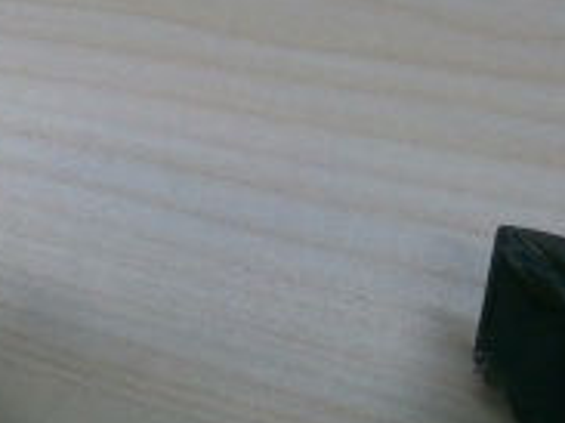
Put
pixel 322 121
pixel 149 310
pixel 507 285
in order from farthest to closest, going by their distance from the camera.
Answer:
pixel 322 121, pixel 149 310, pixel 507 285

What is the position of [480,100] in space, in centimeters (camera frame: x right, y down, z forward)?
(3.5, -2.0, 13.4)

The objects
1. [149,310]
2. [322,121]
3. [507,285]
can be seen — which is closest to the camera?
[507,285]

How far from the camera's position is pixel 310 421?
10.3 cm

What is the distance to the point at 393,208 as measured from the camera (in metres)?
0.122

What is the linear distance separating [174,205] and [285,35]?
44 mm

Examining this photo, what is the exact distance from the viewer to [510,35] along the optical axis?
0.466 feet

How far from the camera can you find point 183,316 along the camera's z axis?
0.109m

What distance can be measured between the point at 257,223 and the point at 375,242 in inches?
0.77

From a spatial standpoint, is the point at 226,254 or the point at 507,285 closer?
the point at 507,285

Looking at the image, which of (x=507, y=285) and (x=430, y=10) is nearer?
(x=507, y=285)

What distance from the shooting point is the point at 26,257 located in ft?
0.364

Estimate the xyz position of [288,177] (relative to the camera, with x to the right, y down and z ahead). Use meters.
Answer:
(0.001, -0.006, 0.123)

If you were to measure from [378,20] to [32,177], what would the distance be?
7.6 centimetres

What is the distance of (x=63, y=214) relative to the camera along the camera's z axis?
116 mm

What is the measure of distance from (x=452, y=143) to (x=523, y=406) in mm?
55

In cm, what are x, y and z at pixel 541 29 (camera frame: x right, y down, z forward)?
(4.9, -3.5, 14.3)

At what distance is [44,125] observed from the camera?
12.4 cm

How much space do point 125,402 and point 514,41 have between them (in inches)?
3.95

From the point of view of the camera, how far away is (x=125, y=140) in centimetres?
12.4

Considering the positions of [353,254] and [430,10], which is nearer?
[353,254]

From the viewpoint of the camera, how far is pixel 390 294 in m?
0.114
